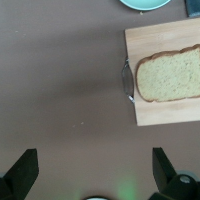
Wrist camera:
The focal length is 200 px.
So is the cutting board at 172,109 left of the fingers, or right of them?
Right.
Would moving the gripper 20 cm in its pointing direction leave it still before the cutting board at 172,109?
Yes.
